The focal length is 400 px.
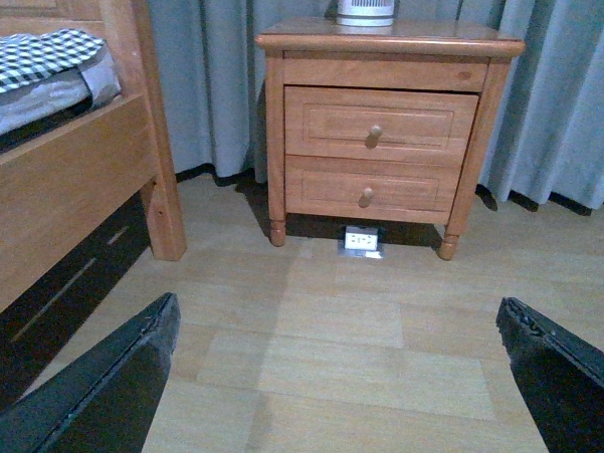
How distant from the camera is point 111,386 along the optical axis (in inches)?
2.78

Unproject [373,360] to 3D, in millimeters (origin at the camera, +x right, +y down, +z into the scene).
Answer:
(128, 239, 717)

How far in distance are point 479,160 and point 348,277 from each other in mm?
374

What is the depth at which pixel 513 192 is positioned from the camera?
4.279 ft

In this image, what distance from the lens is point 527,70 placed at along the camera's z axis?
0.987m

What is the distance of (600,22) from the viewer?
2.939ft

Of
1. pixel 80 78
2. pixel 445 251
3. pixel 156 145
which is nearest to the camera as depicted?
pixel 80 78

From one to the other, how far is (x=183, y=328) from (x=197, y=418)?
0.667ft

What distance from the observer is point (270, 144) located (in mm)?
845

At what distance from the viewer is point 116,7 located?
2.094 ft

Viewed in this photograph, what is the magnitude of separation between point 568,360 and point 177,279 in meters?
0.893

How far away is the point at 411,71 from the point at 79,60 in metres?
0.553

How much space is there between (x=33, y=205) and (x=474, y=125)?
752mm

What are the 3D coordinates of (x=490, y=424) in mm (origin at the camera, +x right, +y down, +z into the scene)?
(292, 306, 615)

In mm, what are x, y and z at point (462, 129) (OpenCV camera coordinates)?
(318, -192, 790)

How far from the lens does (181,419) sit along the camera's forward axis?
0.615 m

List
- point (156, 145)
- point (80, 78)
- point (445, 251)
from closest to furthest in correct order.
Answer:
point (80, 78)
point (156, 145)
point (445, 251)

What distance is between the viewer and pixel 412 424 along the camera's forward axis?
2.011 ft

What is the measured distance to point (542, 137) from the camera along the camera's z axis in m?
1.096

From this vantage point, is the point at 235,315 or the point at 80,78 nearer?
the point at 80,78

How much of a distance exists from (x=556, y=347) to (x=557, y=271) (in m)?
1.032

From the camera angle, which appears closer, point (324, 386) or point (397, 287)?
point (324, 386)
